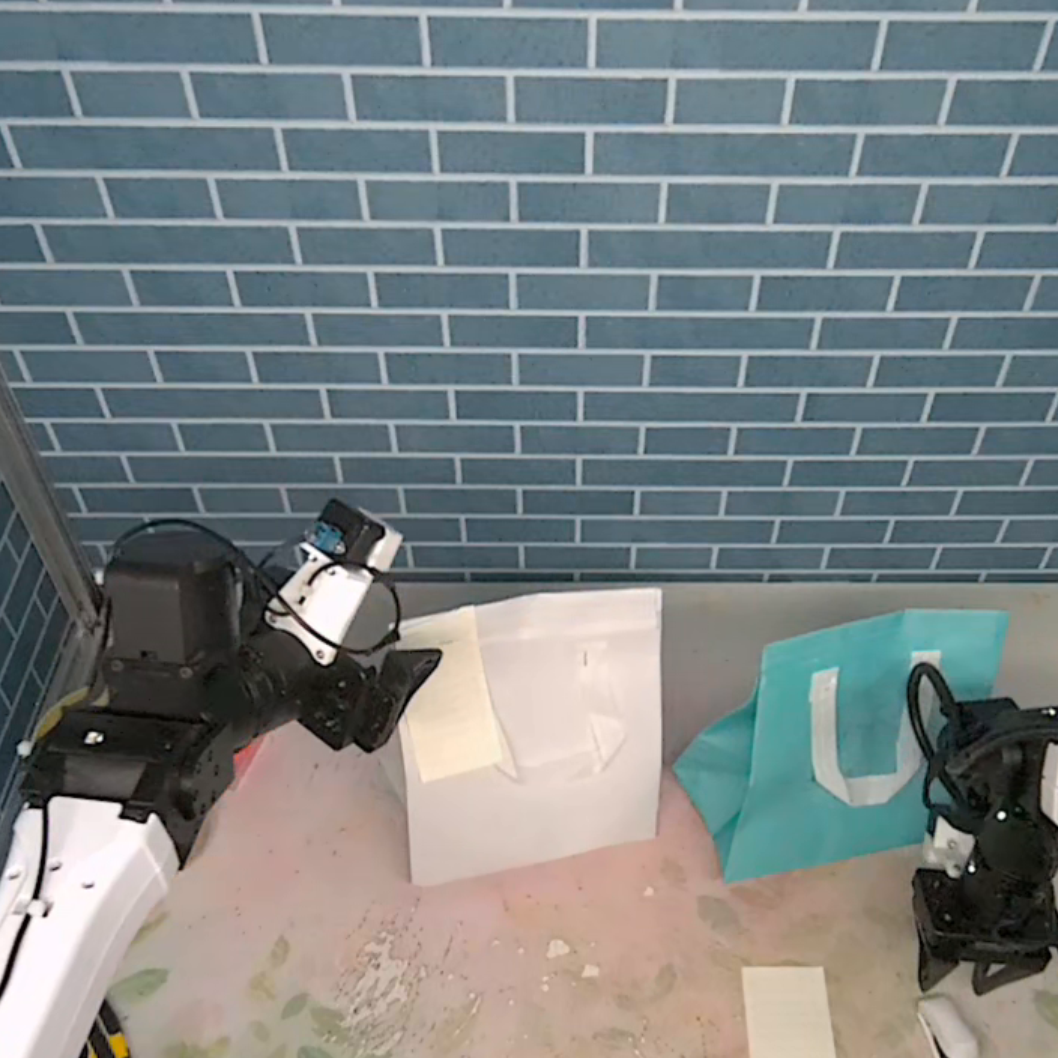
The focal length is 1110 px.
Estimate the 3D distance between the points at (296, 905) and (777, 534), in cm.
63.8
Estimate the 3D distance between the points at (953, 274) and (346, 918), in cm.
78.7
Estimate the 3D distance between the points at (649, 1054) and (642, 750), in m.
0.253
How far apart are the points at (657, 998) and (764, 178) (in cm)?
68.8
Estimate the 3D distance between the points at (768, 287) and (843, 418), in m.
0.173
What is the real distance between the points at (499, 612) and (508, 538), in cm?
34.0
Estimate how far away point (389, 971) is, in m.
0.953
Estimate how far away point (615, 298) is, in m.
0.987
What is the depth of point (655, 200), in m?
0.925
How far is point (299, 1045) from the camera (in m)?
0.908
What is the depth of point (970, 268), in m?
0.976
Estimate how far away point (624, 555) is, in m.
1.242
